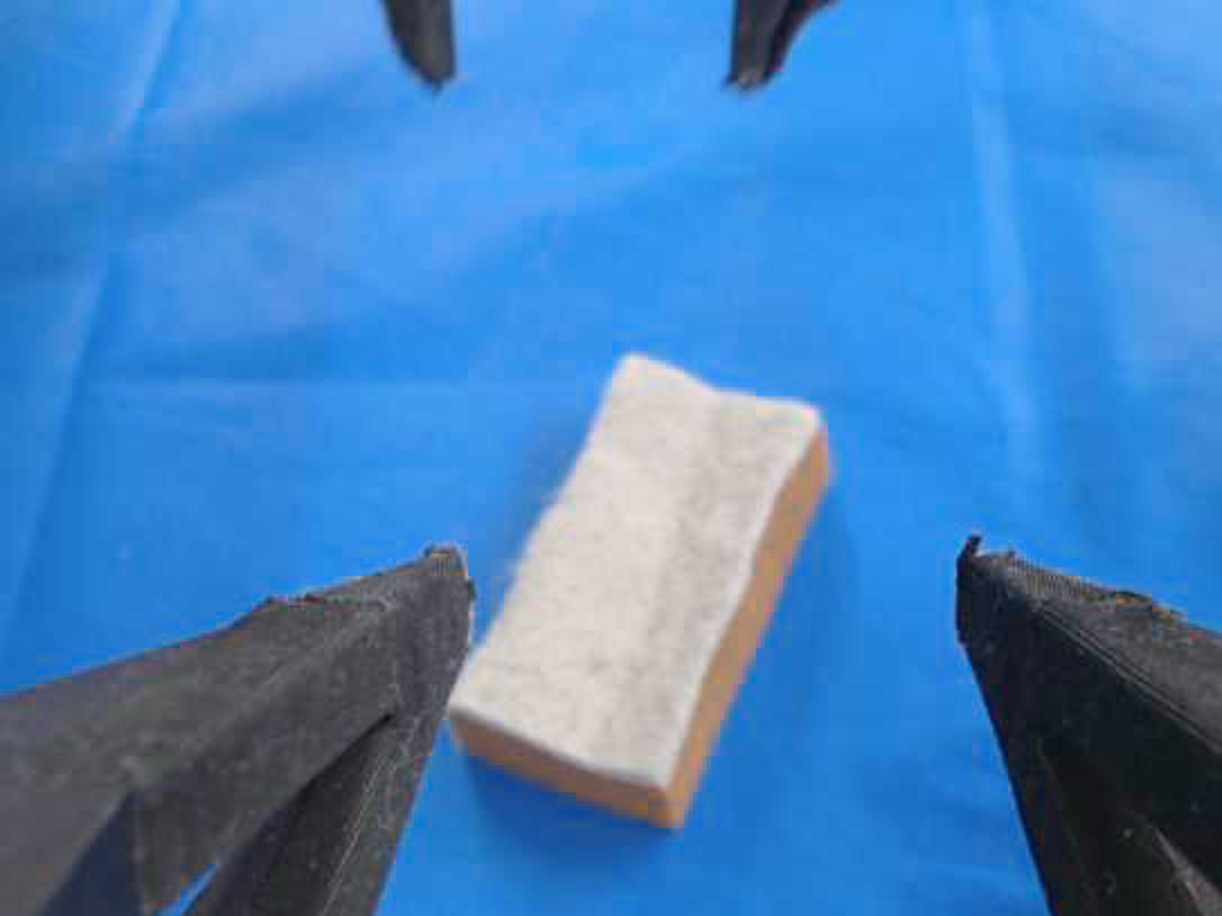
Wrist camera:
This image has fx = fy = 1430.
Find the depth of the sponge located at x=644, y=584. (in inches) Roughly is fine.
13 inches
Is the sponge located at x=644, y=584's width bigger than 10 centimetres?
nope
